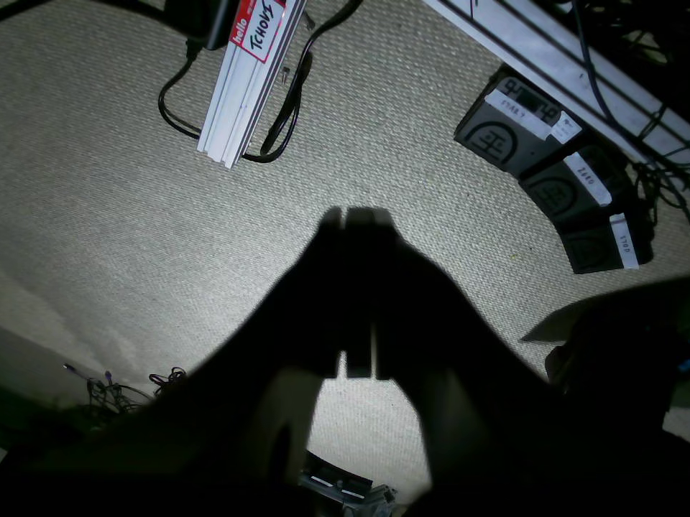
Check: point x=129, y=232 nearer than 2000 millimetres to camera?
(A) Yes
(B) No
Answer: A
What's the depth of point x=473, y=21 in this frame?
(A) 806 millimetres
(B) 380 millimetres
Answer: B
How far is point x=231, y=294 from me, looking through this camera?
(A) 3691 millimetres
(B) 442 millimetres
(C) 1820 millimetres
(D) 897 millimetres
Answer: D
